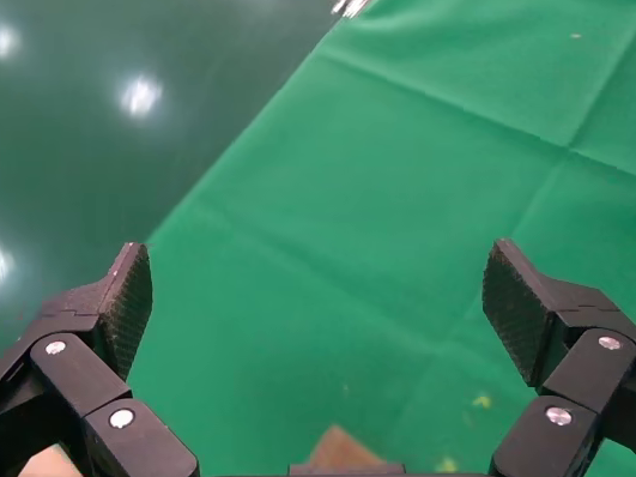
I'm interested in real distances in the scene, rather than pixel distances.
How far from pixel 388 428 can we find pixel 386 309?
0.359ft

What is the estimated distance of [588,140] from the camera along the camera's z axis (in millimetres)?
584

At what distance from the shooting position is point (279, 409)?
0.48m

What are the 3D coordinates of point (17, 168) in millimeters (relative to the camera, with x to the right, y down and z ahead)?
(-365, -85, 604)

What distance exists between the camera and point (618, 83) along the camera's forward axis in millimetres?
611

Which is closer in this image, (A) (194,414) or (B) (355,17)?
(A) (194,414)

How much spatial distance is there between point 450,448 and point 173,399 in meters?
0.26

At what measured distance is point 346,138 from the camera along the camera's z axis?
600 millimetres

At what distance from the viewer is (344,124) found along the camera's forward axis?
607 mm

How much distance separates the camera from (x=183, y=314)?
523 mm

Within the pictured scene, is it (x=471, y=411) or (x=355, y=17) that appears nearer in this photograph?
(x=471, y=411)

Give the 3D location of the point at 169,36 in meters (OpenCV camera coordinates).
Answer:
(-0.199, -0.269, 0.678)

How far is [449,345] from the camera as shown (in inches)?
19.70

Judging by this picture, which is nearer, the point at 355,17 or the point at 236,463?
the point at 236,463

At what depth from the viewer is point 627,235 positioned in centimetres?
53.5

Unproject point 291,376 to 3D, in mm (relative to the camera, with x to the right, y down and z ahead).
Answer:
(-26, 131, 496)

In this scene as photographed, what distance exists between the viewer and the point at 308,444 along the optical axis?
47.2 cm

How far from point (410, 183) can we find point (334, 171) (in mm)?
83

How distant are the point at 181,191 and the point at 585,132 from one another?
1.481 feet

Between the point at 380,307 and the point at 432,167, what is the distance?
169 millimetres

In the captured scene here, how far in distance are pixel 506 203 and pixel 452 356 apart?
6.83 inches
